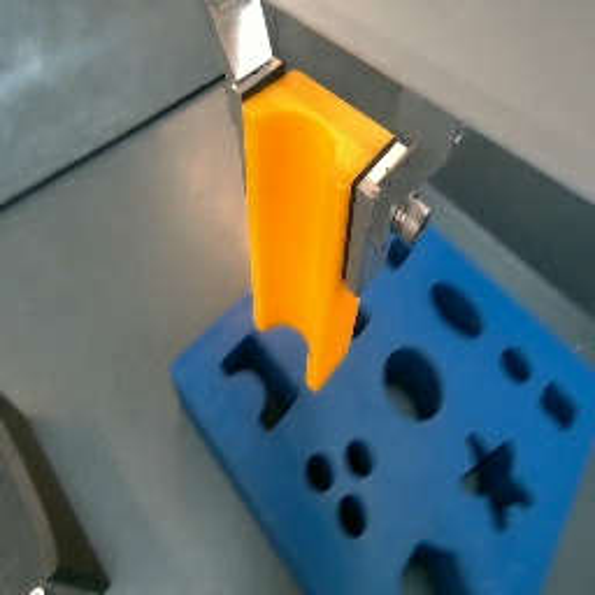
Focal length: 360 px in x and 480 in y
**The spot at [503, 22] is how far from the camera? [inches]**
2.5 inches

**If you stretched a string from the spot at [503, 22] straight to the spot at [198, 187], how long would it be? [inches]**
14.1 inches

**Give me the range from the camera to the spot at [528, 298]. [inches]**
14.2 inches

